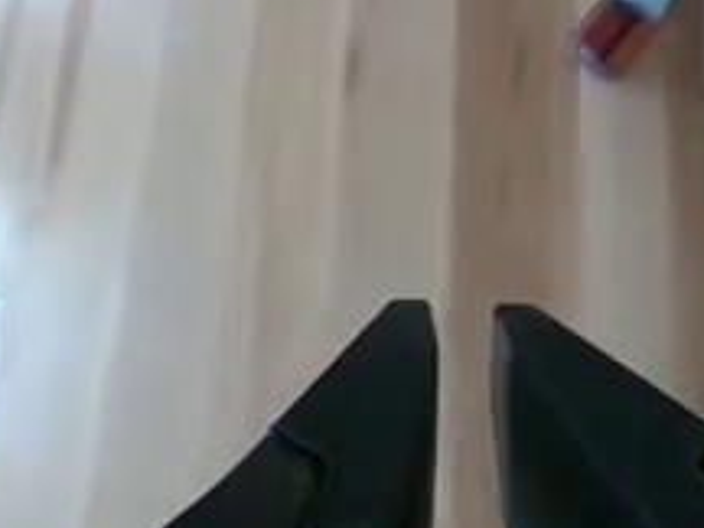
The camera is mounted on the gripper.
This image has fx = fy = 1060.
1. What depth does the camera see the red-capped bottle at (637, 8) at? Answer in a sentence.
The red-capped bottle at (637, 8) is at a depth of 31.7 cm.
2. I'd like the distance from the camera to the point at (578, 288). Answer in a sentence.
As far as I can tell, the point at (578, 288) is 31.2 cm from the camera.
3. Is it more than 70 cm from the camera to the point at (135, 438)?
Nope
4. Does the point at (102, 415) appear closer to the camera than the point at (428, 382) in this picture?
Nope
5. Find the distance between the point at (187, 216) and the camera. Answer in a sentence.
The distance from the camera to the point at (187, 216) comes out to 39.6 cm.
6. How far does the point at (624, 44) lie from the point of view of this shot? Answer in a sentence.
Looking through the camera, the point at (624, 44) is about 31.7 cm away.
